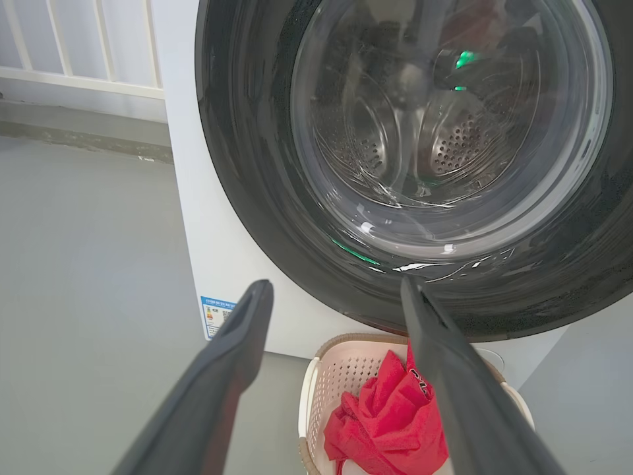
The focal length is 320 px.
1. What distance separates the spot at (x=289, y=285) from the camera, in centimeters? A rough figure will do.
From where the picture was taken, the spot at (x=289, y=285) is about 46 cm away.
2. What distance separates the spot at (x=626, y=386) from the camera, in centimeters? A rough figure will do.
From where the picture was taken, the spot at (x=626, y=386) is about 54 cm away.
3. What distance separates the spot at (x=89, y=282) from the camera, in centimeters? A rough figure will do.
From where the picture was taken, the spot at (x=89, y=282) is about 63 cm away.
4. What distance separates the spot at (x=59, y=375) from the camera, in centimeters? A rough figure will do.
From where the picture was taken, the spot at (x=59, y=375) is about 49 cm away.
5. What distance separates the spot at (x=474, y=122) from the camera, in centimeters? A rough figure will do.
From where the picture was taken, the spot at (x=474, y=122) is about 32 cm away.
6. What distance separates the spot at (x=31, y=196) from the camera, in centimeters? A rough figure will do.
From where the picture was taken, the spot at (x=31, y=196) is about 81 cm away.
